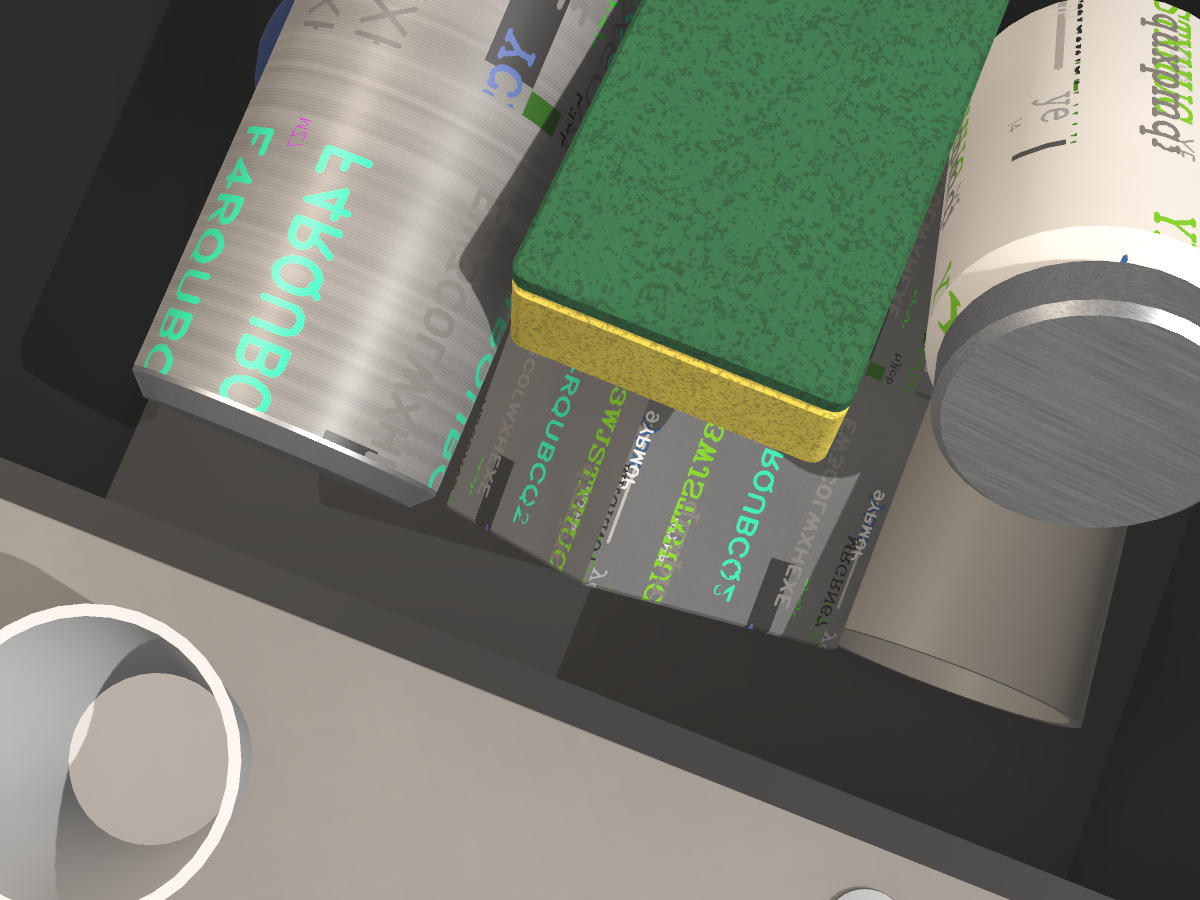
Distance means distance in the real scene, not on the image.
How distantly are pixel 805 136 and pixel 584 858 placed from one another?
0.766 feet

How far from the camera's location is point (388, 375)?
33.7cm

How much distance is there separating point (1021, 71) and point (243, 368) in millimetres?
175

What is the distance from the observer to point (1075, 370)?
32.9 cm

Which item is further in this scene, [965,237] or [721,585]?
[721,585]

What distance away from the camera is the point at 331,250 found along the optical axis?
333mm

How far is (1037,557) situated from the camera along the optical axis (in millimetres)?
430

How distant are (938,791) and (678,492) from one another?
0.480 ft

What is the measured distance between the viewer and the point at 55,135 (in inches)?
14.80

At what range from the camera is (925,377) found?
1.419ft

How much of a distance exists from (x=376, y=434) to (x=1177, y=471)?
15.4 centimetres

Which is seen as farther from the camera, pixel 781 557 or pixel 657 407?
pixel 781 557

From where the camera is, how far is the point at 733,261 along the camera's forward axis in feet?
1.079

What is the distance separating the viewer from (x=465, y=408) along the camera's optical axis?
35.8 centimetres

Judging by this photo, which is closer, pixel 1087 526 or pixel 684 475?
pixel 1087 526

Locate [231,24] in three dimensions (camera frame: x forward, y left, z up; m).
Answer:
(0.455, 0.095, 0.109)

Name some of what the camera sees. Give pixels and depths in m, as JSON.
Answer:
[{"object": "jar", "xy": [1075, 269], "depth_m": 0.326}]

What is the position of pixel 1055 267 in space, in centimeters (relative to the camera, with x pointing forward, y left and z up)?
(32.9, -8.4, 3.4)
